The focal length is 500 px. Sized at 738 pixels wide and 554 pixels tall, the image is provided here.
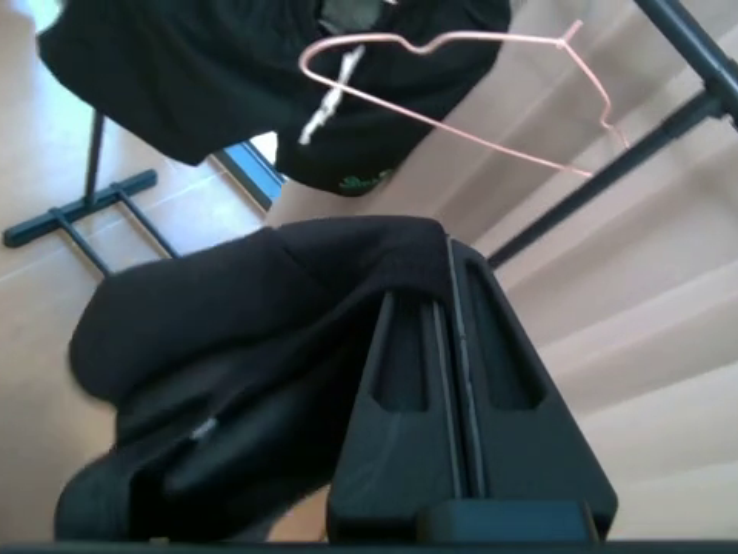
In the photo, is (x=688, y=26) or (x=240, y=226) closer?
(x=688, y=26)

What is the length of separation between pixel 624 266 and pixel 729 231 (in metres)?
0.159

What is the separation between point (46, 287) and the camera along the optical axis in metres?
1.186

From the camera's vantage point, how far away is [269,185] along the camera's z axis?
154.8 centimetres

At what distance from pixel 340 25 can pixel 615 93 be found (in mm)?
381

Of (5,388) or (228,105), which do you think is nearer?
(228,105)

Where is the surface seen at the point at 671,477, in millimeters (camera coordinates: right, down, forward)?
(594, 395, 932)

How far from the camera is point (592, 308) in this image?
2.777 ft

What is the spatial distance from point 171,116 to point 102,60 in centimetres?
9.8

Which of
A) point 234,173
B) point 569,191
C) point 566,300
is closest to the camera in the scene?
point 569,191

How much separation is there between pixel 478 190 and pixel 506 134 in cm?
11.4

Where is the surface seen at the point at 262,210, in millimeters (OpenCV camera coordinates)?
(-328, -209, 1559)

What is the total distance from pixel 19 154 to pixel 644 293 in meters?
1.465

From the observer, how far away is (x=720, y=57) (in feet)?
1.229

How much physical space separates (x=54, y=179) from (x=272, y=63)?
0.997 meters

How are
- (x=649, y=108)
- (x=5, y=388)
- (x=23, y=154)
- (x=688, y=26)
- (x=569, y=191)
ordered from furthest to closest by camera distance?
1. (x=23, y=154)
2. (x=5, y=388)
3. (x=569, y=191)
4. (x=649, y=108)
5. (x=688, y=26)

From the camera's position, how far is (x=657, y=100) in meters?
0.611

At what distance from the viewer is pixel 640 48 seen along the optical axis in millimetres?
619

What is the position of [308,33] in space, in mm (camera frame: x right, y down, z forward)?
(-66, -269, 550)

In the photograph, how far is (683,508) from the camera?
3.138ft

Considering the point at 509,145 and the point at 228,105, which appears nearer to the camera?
the point at 228,105

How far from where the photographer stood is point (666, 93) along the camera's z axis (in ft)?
1.969

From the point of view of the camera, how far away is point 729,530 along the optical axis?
0.901 meters
